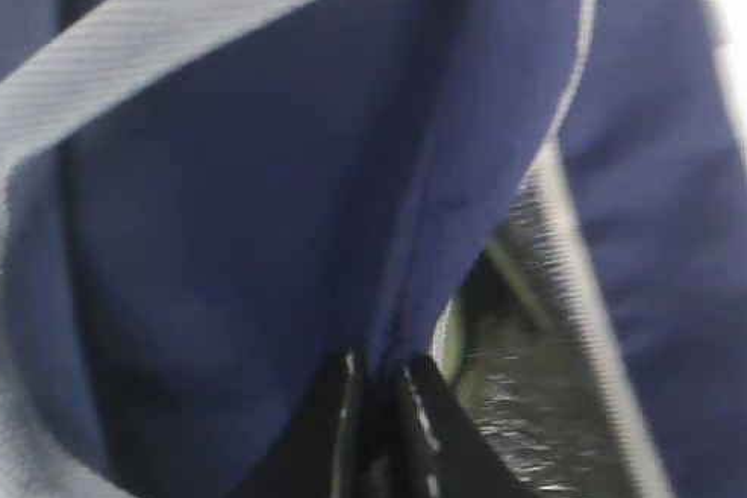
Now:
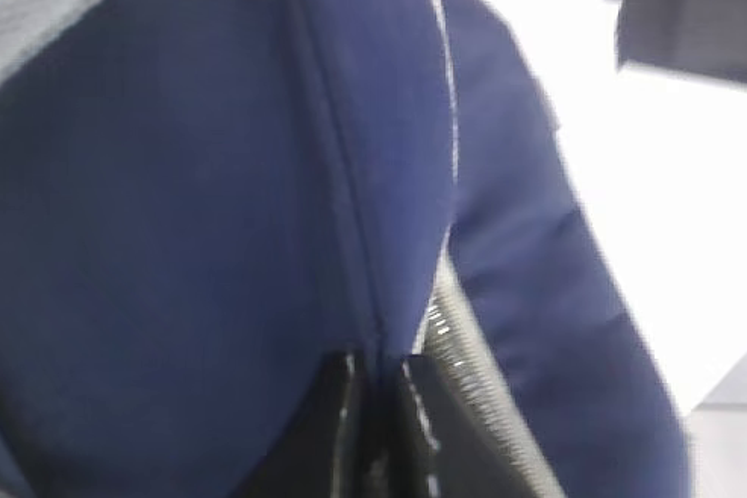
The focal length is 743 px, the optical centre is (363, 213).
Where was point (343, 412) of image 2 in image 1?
on the gripper
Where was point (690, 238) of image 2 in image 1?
out of view
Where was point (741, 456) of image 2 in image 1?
out of view
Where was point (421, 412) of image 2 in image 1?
on the gripper
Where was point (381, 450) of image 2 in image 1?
on the gripper
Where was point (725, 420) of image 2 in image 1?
out of view
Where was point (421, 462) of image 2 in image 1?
on the gripper
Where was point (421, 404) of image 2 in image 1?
on the gripper
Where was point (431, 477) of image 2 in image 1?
on the gripper
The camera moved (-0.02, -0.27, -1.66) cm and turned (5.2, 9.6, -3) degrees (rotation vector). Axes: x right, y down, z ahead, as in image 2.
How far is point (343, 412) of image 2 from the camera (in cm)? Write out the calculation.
Match in image 1: it moves with the camera, so can't triangulate
Depth ≈ 9.4 cm
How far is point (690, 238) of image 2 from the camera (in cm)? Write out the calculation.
Match in image 1: out of view, so can't triangulate
Depth ≈ 68.0 cm
